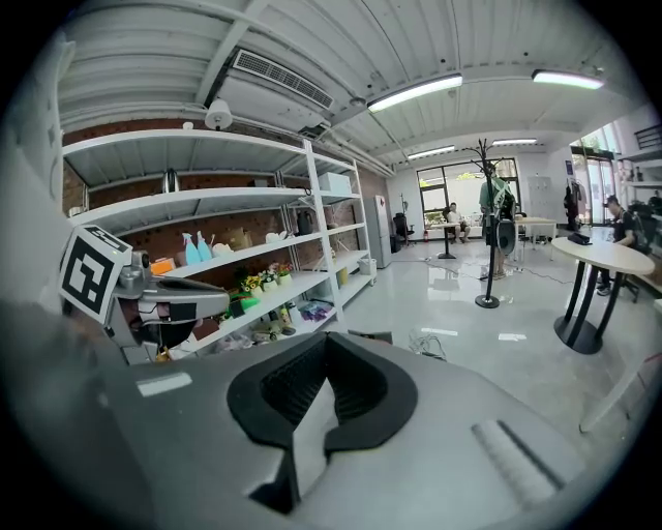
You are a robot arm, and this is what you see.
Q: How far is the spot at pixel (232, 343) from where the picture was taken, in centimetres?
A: About 110.6 cm
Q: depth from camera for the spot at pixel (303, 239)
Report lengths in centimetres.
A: About 134.4 cm
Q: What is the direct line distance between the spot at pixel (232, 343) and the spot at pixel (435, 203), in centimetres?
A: About 617.9 cm
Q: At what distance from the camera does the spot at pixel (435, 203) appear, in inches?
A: About 178.1 in
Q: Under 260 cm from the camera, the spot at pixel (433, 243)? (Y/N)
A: N
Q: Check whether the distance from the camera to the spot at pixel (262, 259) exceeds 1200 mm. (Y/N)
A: Y
